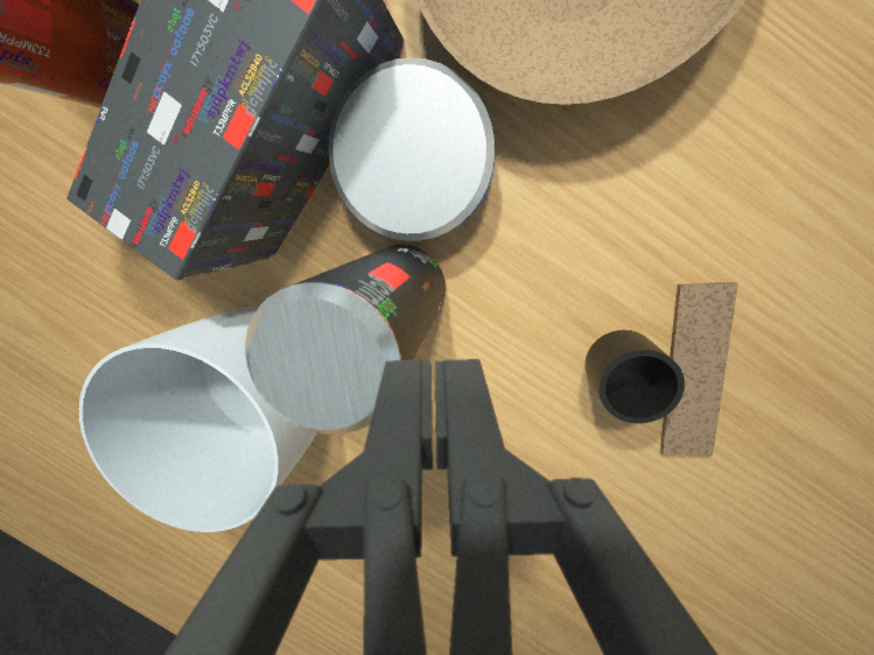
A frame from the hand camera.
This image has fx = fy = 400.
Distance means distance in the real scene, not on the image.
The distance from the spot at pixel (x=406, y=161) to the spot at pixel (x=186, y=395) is 0.22 meters.
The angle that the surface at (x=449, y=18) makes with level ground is 48 degrees.
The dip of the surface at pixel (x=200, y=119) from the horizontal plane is 0 degrees.
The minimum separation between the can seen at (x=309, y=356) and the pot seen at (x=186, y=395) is 0.04 meters.
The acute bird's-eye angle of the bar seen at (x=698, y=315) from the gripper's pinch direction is 87 degrees.
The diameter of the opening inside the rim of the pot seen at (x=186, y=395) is 0.10 meters.
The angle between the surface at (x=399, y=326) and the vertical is 0 degrees.
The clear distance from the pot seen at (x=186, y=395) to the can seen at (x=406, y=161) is 0.08 meters.
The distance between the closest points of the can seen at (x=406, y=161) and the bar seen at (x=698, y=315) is 0.12 meters.
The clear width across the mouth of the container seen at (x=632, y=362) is 0.04 meters.
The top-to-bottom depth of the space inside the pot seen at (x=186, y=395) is 0.08 meters.
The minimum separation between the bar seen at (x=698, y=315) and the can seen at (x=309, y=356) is 0.13 meters.
